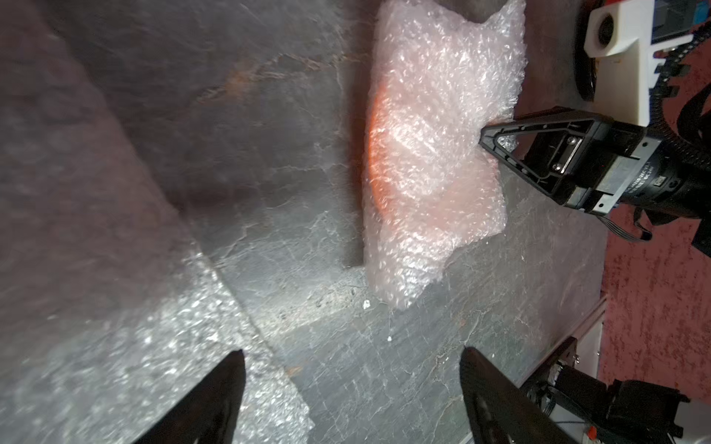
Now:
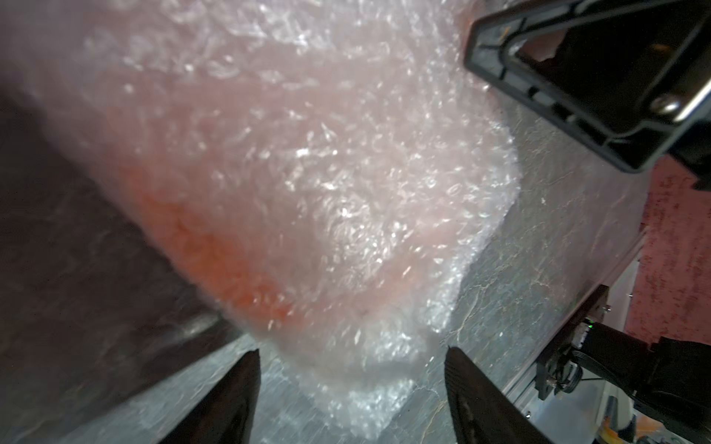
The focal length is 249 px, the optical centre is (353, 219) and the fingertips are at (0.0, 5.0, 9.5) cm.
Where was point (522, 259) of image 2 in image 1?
[508, 298]
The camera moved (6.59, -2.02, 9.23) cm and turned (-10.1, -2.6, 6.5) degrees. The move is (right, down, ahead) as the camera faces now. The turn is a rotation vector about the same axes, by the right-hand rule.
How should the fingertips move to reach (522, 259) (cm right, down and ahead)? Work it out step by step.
Same point in image 1: (508, 298)
Lens distortion: small, but non-square pixels can throw off triangulation
Depth by eye ≈ 23.4 cm
Right of the camera ≈ 15.9 cm
Down from the camera ≈ 3.5 cm
Offset = (right, down, depth) - fingertips = (15.9, 3.5, 23.4) - (0.0, 5.0, 9.5) = (15.9, -1.5, 13.9) cm
Between the fingers? no
